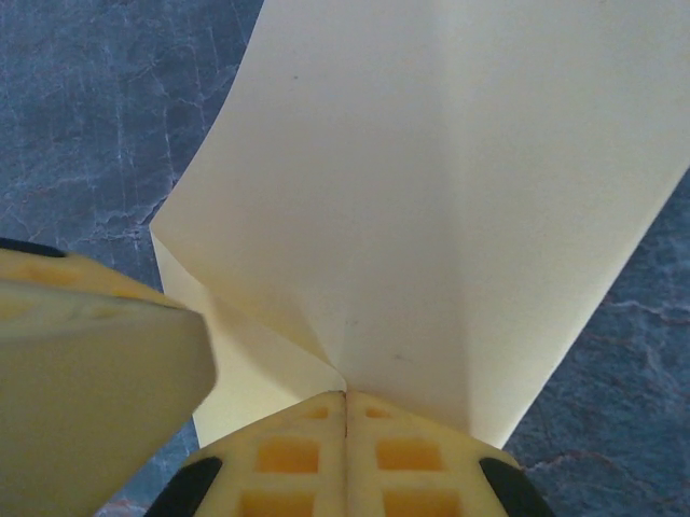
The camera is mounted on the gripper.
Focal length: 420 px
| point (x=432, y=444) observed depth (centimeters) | 7.0 |
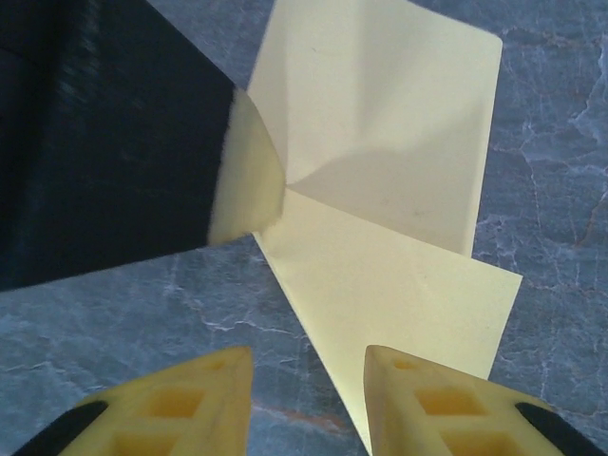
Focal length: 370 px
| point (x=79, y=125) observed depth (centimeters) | 6.4 |
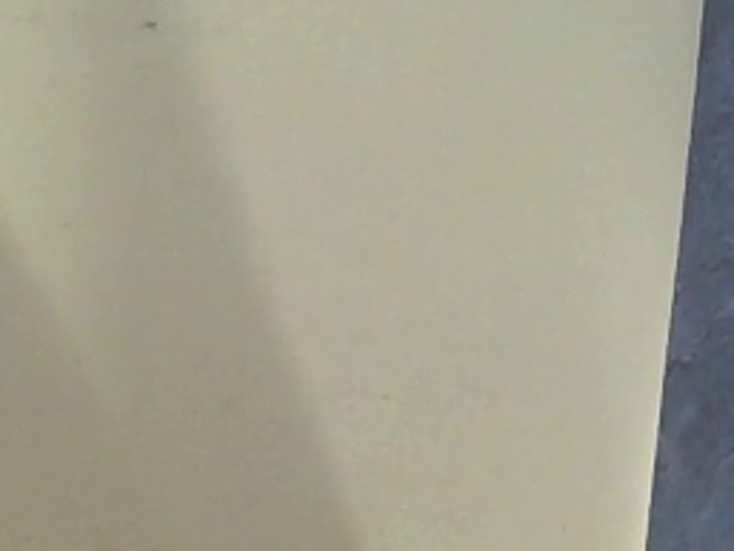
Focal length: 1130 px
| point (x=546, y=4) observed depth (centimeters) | 12.3 |
